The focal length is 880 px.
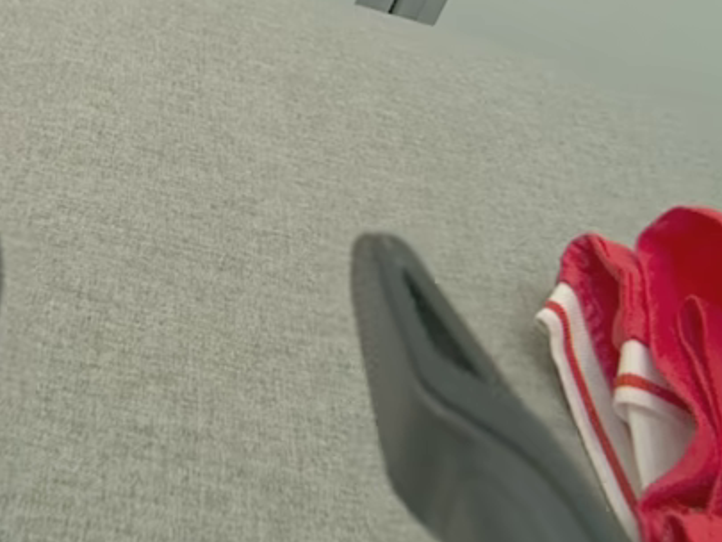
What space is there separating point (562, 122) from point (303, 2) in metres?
0.131

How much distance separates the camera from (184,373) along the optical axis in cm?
21.3

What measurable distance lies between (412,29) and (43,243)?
27.3 centimetres

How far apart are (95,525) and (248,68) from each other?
0.205 m

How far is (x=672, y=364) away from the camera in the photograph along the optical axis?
242mm

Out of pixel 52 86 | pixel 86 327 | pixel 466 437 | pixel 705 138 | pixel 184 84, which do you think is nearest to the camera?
pixel 466 437

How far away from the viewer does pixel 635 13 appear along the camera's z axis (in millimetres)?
800

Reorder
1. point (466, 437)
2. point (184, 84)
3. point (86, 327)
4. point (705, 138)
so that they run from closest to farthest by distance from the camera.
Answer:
point (466, 437), point (86, 327), point (184, 84), point (705, 138)

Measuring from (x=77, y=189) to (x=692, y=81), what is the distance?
2.382ft

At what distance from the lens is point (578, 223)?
1.101 ft

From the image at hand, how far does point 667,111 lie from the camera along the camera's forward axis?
472 millimetres

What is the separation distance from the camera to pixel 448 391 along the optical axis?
0.082 meters

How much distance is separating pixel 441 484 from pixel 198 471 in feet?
0.410

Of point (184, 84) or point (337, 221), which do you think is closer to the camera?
point (337, 221)

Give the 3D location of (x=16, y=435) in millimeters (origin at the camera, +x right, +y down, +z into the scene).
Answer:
(-75, 37, 183)

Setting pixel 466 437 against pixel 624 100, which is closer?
pixel 466 437

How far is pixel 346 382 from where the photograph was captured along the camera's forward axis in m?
0.234

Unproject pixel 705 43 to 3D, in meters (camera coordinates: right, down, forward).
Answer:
(0.294, -0.201, 0.828)

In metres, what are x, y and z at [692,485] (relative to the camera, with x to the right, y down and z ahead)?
(0.074, 0.049, 0.223)

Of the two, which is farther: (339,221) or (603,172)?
(603,172)

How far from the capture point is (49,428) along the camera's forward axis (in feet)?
0.615

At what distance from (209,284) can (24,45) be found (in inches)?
4.87

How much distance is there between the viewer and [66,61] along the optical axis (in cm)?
28.9
